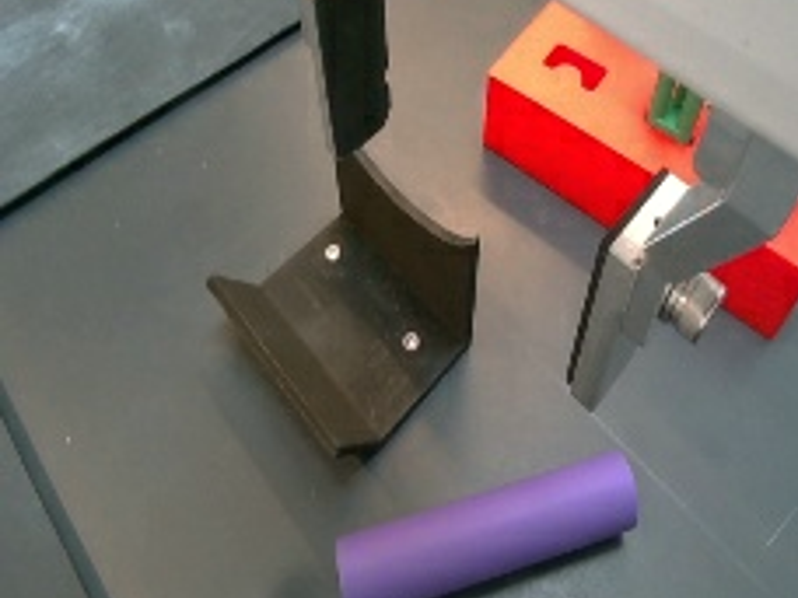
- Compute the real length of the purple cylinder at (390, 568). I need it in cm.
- In real life, the purple cylinder at (390, 568) is about 14.9cm long.
